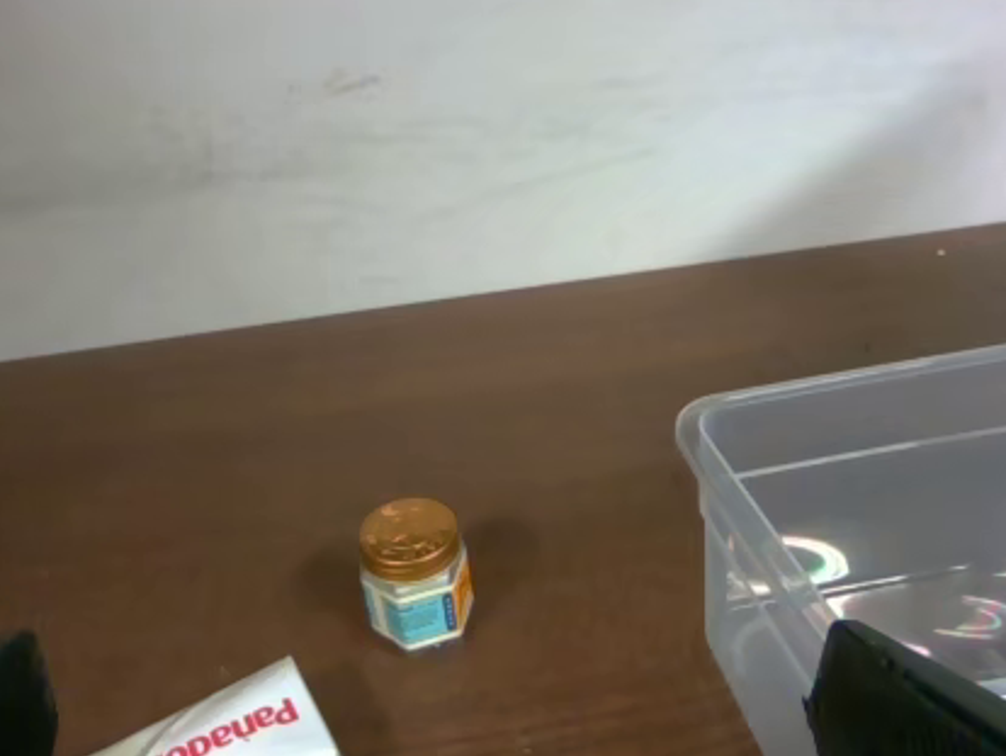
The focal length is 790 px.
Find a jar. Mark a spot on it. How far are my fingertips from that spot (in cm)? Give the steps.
Where the fingertips would meet: pixel (429, 669), depth: about 9.5 cm
Jar: pixel (419, 594), depth: about 30.7 cm
Forward = object depth - fingertip depth = 30.7 - 9.5 = 21.2 cm
Right of the fingertips: about -0.6 cm
Down from the fingertips: about 4.6 cm
Distance = sqrt(forward^2 + right^2 + down^2) = sqrt(21.2^2 + (-0.6)^2 + 4.6^2) = 21.7 cm
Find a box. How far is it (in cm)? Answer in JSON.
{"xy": [958, 497], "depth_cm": 29.5}
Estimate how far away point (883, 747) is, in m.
0.081
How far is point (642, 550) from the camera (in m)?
0.356
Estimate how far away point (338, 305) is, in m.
0.644
